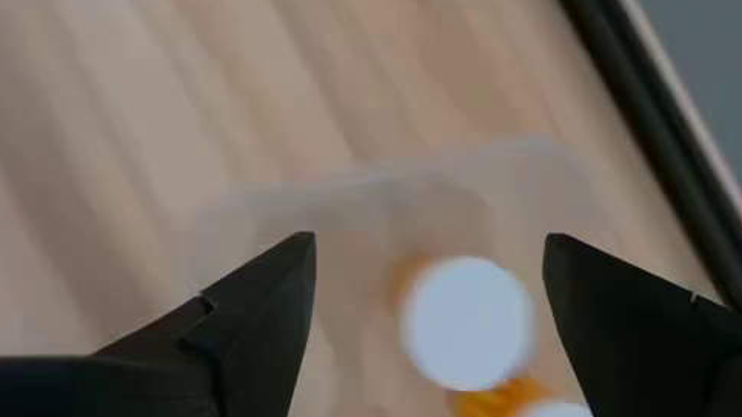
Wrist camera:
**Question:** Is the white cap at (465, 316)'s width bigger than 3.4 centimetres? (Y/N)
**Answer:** Y

